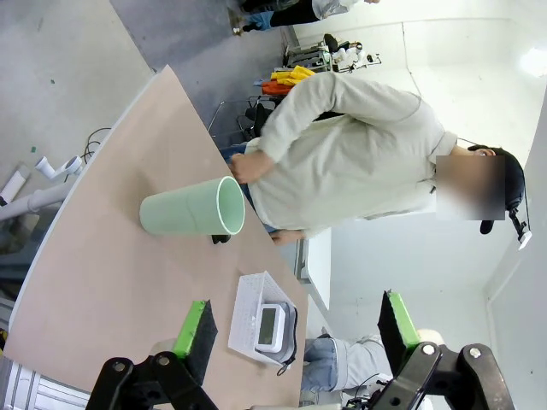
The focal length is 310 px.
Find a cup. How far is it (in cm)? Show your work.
Position in the image: (192, 207)
Edge pixels: (192, 185), (192, 234)
Size in the image = 234 - 185 = 49 px
Physical size ≈ 7.5 cm
Distance from the camera = focal length · physical size / size in the image = 310 · 7.5 / 49 = 47.4 cm
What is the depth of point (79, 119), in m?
1.21
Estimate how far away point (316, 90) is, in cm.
80.2
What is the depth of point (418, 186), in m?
0.92
